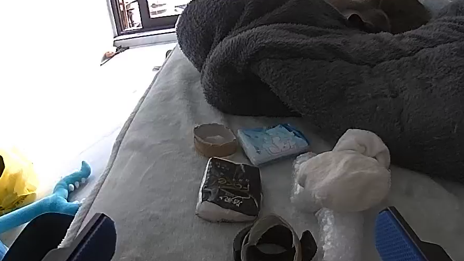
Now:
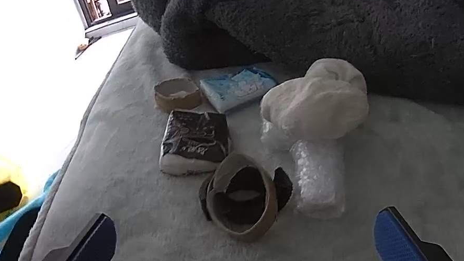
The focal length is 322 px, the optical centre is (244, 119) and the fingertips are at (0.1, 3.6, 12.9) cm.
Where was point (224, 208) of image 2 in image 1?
out of view
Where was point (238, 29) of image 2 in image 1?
[280, 88]
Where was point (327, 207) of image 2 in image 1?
out of view
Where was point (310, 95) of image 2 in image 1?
[343, 173]
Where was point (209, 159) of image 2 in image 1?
[243, 212]
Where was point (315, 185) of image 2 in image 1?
[337, 251]
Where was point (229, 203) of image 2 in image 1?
[259, 256]
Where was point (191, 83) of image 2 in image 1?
[229, 131]
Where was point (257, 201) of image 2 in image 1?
[282, 257]
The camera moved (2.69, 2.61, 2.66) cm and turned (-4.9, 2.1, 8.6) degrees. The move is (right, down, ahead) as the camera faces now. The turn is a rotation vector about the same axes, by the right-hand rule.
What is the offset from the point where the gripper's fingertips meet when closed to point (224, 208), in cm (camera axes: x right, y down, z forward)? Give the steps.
Same point in image 1: out of view, so can't triangulate
Estimated depth ≈ 20.7 cm
Right of the camera ≈ -1.4 cm
Down from the camera ≈ 5.9 cm
Offset = (right, down, depth) − fingertips = (-1.4, 5.9, 20.7) − (0.1, 3.6, 12.9) = (-1.5, 2.3, 7.8) cm
Between the fingers? no
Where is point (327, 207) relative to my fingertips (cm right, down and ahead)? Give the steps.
Same point in image 1: out of view, so can't triangulate
Estimated depth ≈ 19.2 cm
Right of the camera ≈ 5.2 cm
Down from the camera ≈ 5.5 cm
Offset = (right, down, depth) − fingertips = (5.2, 5.5, 19.2) − (0.1, 3.6, 12.9) = (5.1, 1.9, 6.3) cm
Between the fingers? no
